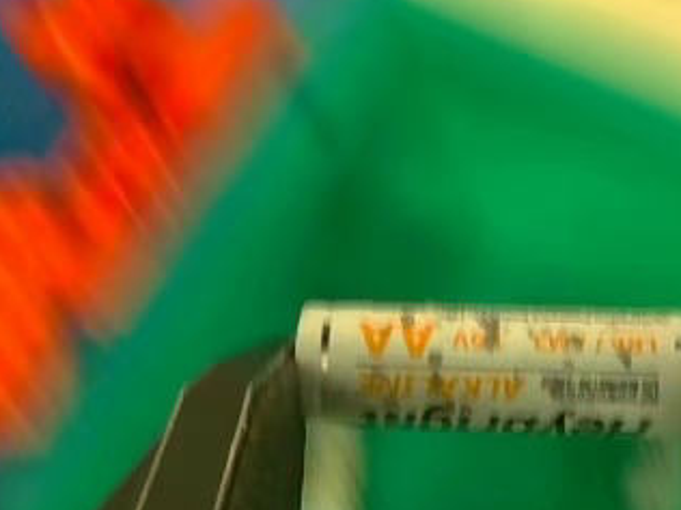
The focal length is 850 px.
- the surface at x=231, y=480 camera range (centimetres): 6.7
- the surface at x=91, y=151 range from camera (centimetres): 20.4
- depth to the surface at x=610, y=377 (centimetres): 9.0
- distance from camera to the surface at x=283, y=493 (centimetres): 8.2
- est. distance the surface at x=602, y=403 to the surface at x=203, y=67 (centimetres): 14.0
